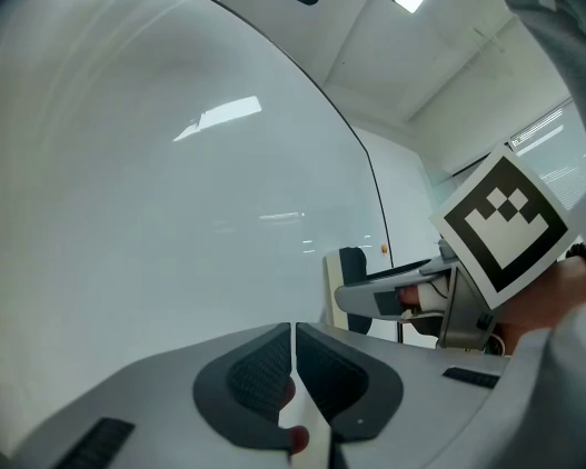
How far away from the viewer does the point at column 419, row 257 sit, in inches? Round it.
46 inches
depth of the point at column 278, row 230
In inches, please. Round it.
6 inches
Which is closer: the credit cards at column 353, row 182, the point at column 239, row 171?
not visible
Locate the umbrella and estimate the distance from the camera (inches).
can't see any umbrella
